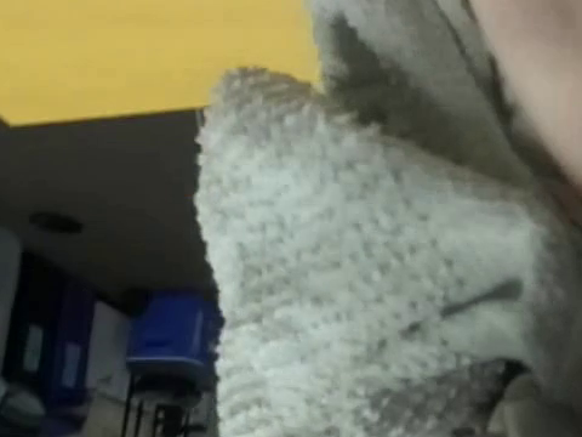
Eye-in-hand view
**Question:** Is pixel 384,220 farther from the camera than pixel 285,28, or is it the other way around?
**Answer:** Pixel 285,28 lies farther out.

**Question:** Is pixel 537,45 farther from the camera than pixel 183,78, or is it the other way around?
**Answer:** Pixel 183,78 lies farther out.

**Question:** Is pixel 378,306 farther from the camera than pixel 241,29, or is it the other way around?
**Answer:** Pixel 241,29 lies farther out.

